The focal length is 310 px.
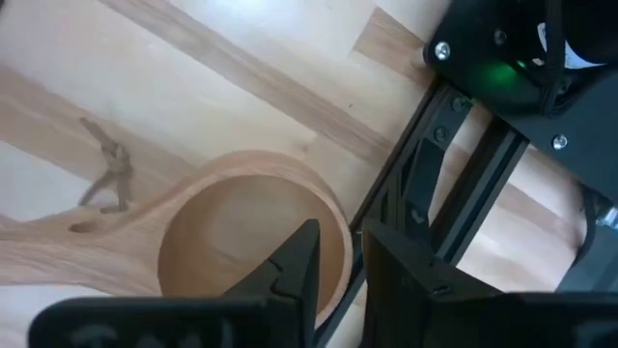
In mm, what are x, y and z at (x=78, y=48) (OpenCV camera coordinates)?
(-124, -68, 166)

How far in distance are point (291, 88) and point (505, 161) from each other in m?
0.150

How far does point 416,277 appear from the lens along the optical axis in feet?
0.214

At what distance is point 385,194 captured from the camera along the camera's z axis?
7.54 inches

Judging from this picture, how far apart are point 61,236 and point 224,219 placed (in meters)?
0.082

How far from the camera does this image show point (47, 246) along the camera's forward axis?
0.117m

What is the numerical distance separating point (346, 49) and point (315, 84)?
0.095 ft

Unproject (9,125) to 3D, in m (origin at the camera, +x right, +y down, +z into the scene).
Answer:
(-0.161, -0.027, 0.166)

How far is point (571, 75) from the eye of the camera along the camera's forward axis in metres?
0.190

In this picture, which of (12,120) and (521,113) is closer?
(12,120)

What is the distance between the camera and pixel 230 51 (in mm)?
181

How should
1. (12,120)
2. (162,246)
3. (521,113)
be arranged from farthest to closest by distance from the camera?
1. (521,113)
2. (12,120)
3. (162,246)

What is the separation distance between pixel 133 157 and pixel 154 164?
0.012 metres

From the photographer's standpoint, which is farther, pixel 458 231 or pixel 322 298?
pixel 458 231

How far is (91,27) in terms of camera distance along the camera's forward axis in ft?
0.544

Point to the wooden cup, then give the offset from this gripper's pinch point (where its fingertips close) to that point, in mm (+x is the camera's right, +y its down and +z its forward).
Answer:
(253, 230), offset (-46, 16, 85)

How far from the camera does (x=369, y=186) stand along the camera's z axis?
21.2 cm

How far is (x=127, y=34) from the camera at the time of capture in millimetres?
169
